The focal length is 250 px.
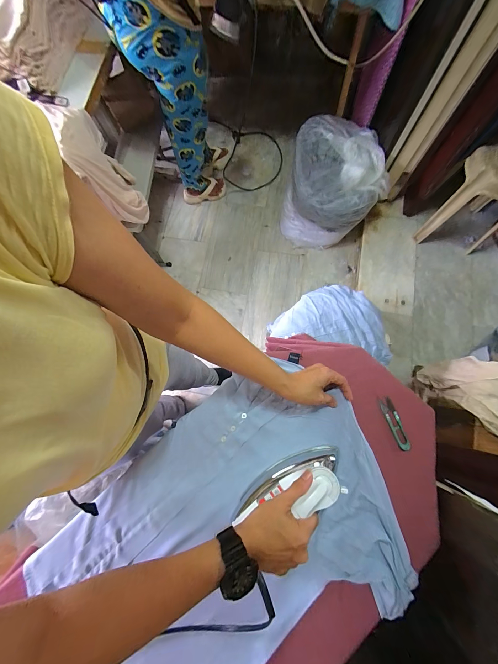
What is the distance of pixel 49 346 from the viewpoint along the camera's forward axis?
20.4 centimetres

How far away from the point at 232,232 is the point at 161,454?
1.35 m

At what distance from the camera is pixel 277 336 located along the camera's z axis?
87.2 centimetres

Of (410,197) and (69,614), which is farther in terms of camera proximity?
(410,197)

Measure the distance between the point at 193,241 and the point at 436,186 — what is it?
1366 millimetres

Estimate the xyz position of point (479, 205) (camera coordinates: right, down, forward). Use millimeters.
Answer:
(1276, -697, 1408)

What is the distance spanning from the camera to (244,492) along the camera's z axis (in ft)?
1.58

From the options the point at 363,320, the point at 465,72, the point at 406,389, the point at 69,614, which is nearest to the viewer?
the point at 69,614

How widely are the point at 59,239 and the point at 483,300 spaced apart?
1858 millimetres

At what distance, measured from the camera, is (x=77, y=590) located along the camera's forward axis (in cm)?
26.5

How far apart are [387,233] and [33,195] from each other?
1722 millimetres

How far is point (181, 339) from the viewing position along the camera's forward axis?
37.5 cm

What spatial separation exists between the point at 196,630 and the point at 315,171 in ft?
5.21

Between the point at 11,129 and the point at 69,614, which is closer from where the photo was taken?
the point at 11,129

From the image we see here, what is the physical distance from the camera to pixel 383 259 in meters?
1.49

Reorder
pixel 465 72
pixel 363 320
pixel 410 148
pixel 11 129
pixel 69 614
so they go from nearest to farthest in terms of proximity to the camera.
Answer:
pixel 11 129
pixel 69 614
pixel 363 320
pixel 465 72
pixel 410 148

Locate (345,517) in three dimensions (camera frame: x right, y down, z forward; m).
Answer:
(0.170, 0.326, 0.447)

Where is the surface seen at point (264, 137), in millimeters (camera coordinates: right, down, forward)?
(101, -1269, 1662)

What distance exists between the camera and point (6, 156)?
15.1cm

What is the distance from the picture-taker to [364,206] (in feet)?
4.04

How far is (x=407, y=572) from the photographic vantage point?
417mm

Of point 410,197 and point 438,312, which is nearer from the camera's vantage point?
point 438,312

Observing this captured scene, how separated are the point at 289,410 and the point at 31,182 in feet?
1.61
